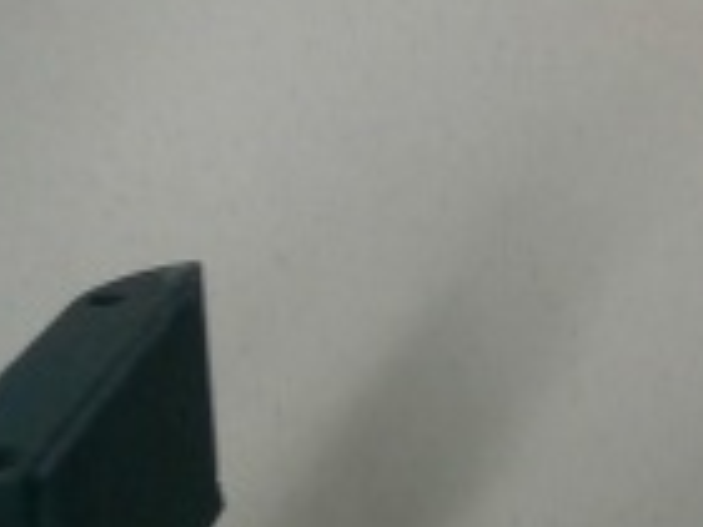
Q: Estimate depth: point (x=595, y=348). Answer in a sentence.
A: The range from the camera to point (x=595, y=348) is 163 mm.
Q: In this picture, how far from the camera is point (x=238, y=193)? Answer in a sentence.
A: From the viewpoint of this photo, point (x=238, y=193) is 167 mm away.
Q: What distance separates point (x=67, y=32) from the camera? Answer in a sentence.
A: The distance from the camera to point (x=67, y=32) comes out to 172 mm.
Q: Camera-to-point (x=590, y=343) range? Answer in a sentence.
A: The depth at point (x=590, y=343) is 164 mm.
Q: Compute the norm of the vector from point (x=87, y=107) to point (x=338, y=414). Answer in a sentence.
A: The distance from point (x=87, y=107) to point (x=338, y=414) is 60 mm.
